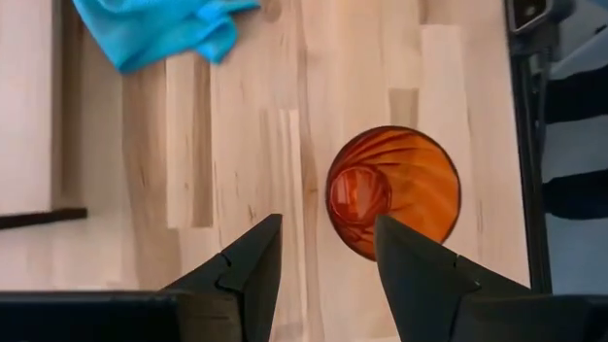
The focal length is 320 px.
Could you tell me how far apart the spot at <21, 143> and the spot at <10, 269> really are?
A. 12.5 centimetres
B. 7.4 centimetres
A
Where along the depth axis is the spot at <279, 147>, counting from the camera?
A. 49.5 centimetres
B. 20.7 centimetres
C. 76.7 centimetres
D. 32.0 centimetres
D
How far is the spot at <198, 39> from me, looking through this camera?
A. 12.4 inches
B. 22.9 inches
A
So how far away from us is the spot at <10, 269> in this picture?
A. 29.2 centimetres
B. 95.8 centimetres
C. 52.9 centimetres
A
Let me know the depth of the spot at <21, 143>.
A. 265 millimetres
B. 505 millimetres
A
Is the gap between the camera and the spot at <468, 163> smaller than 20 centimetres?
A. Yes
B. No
B
